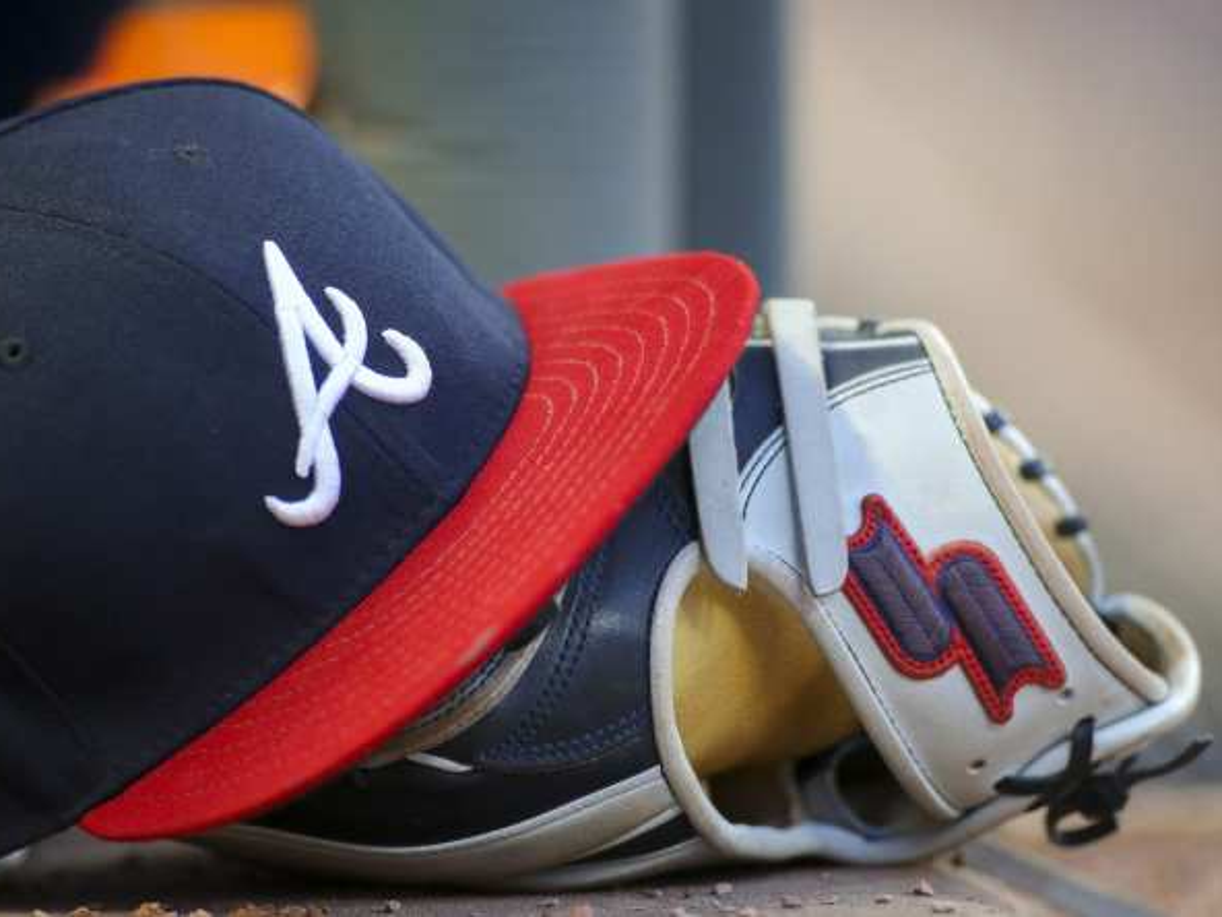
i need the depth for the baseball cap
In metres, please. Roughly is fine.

Its depth is about 0.66 meters.

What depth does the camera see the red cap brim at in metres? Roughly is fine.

Its depth is about 0.67 meters.

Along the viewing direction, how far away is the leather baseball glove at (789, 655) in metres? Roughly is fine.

The depth is 0.72 meters.

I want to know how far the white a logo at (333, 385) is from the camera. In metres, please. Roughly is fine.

0.67 meters from the camera.

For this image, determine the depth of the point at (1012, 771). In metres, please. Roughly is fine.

0.72 meters or so.

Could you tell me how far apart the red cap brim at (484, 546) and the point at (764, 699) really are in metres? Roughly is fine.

0.10 meters or so.

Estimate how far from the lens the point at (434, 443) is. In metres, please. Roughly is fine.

The depth is 0.69 meters.

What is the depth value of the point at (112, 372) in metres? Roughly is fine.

I'd say 0.67 meters.

